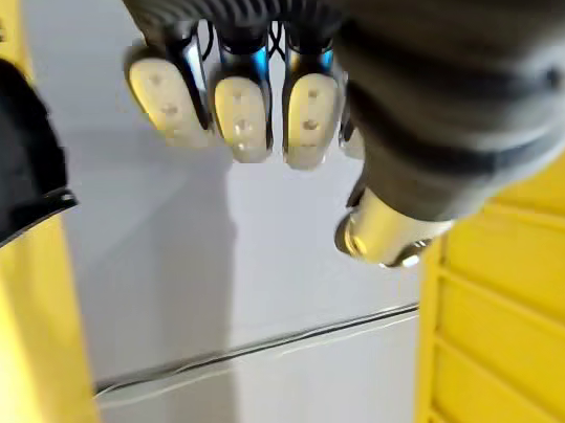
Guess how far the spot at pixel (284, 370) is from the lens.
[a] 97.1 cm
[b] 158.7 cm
a
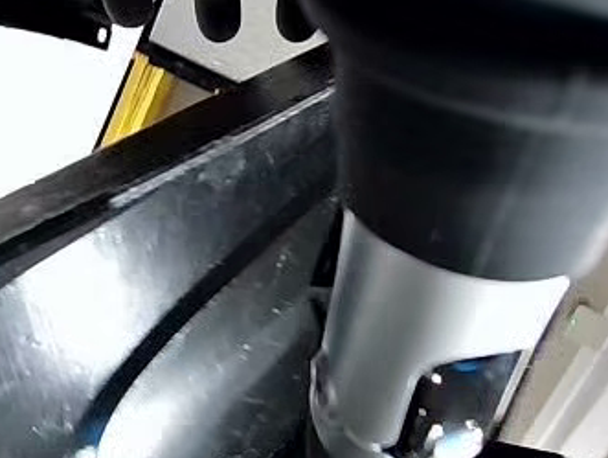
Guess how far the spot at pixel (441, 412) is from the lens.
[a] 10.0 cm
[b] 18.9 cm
a
